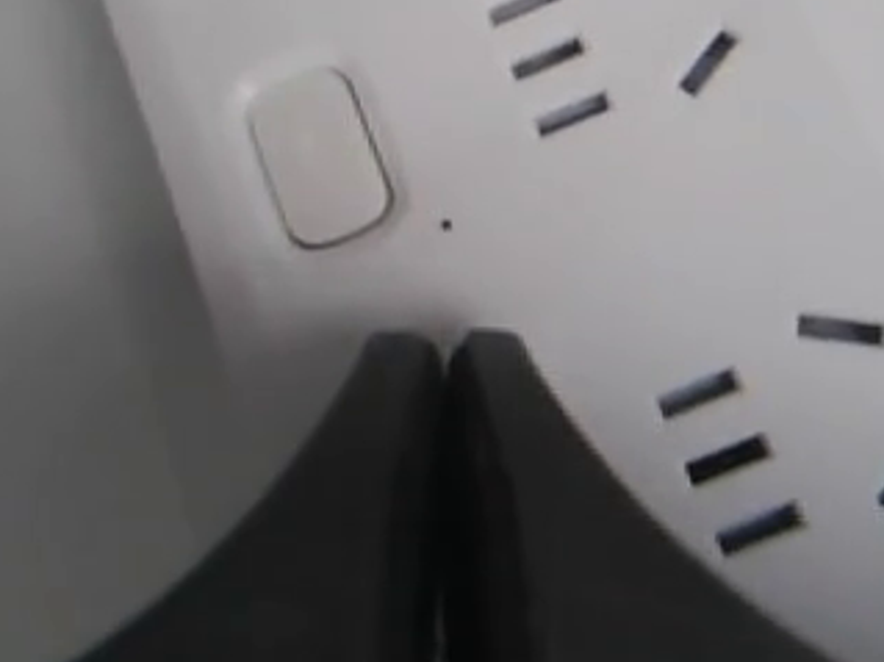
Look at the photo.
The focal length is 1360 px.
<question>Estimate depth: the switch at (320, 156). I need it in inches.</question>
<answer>Close to 5.0 in.</answer>
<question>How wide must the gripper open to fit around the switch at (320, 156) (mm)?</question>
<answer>About 11 mm.</answer>
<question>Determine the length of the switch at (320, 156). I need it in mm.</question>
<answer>Roughly 16 mm at its longest.</answer>
